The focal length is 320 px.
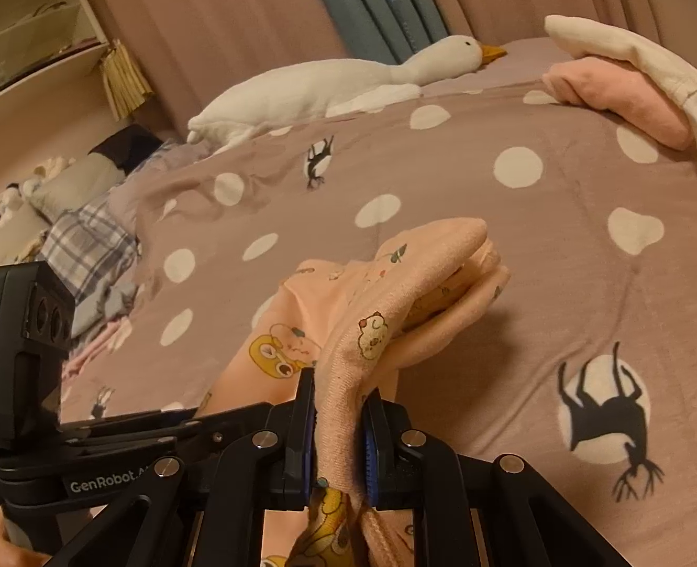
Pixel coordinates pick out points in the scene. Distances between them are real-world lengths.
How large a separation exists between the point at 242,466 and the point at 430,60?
90.4cm

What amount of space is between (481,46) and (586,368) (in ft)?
2.963

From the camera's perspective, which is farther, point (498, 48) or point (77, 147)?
point (77, 147)

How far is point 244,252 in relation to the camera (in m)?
0.514

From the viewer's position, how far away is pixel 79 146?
106.1 cm

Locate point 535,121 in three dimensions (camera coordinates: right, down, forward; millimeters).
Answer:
(260, -225, 352)

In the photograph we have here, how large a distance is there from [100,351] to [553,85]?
2.867 feet

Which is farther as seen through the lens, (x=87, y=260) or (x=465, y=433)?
(x=87, y=260)

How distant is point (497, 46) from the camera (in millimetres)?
697

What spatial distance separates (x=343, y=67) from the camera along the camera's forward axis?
627mm

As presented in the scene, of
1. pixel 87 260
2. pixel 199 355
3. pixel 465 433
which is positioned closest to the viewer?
pixel 465 433

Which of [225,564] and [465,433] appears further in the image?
[465,433]

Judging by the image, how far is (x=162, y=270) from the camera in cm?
55.8

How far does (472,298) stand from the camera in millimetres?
132

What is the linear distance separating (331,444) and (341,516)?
0.023 metres

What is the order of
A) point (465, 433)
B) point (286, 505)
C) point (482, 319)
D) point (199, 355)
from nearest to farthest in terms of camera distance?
point (286, 505) → point (465, 433) → point (482, 319) → point (199, 355)

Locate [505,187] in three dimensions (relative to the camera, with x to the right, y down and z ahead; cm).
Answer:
(18.8, -11.5, 34.5)

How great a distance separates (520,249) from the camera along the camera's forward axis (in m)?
0.270

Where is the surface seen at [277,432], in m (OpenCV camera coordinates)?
(-0.019, 0.041, 0.081)

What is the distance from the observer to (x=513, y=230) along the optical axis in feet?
0.961

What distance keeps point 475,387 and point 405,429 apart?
13.1 centimetres

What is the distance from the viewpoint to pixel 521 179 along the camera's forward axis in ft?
1.109

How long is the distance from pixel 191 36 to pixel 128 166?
65.4 cm
